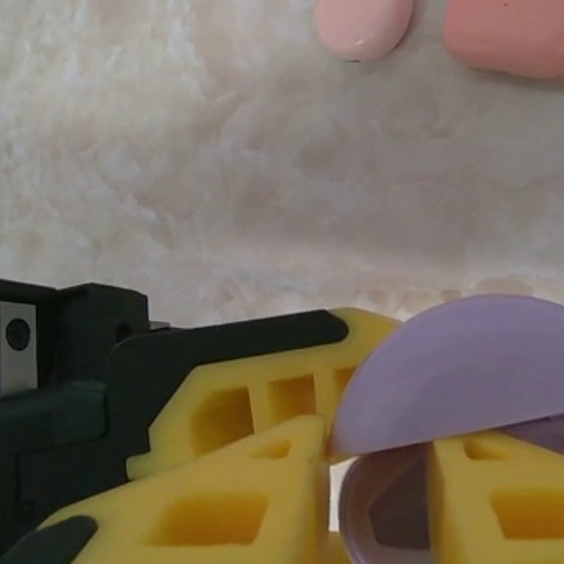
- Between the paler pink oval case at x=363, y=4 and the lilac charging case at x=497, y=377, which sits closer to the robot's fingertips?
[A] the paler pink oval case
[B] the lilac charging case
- B
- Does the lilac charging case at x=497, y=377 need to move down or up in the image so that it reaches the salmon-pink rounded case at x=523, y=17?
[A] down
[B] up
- B
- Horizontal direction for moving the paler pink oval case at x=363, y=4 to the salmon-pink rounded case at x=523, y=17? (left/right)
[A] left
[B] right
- B
